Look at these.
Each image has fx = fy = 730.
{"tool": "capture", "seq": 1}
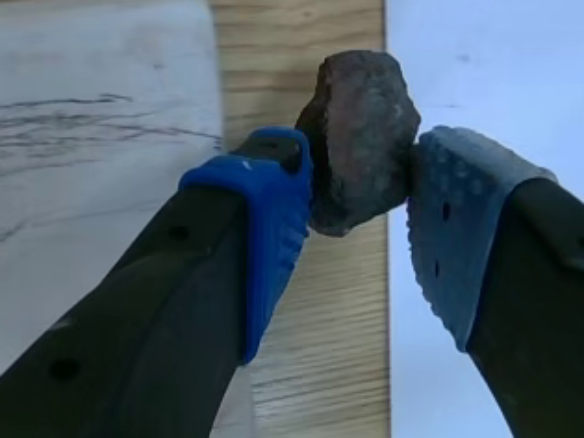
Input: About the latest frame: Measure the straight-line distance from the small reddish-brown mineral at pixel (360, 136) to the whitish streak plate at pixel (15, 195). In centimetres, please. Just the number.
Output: 6.4
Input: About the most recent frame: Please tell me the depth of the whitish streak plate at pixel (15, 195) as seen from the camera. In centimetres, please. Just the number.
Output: 12.2
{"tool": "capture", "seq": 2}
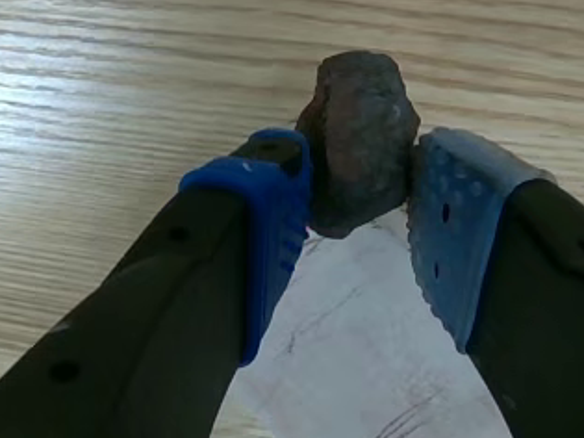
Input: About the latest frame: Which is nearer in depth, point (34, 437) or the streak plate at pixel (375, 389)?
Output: point (34, 437)
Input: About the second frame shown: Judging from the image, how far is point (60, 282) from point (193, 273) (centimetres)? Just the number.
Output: 9.7
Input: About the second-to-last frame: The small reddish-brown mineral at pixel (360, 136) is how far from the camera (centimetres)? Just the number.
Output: 14.0
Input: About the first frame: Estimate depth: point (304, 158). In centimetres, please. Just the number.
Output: 14.1
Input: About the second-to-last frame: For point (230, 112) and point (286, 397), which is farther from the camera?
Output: point (286, 397)
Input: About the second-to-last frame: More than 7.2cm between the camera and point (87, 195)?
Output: Yep.
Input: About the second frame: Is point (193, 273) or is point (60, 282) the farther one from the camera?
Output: point (60, 282)
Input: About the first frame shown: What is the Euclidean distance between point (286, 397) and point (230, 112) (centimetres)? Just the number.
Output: 7.4
